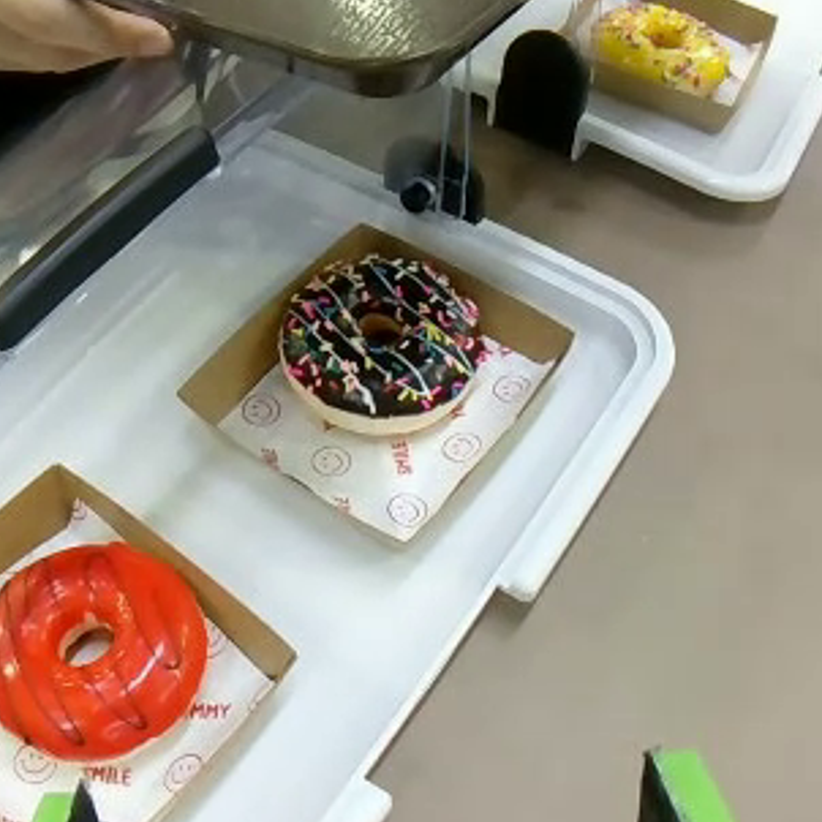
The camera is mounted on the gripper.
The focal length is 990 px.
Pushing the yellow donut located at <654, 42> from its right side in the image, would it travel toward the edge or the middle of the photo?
The middle
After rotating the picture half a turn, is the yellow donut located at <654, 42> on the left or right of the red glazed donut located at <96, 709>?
Left
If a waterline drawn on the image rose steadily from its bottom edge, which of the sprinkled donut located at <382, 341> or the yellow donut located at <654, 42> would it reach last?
The yellow donut
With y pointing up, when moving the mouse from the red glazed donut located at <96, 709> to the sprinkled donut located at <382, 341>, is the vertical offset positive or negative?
Positive
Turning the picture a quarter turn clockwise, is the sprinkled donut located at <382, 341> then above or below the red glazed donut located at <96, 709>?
Below
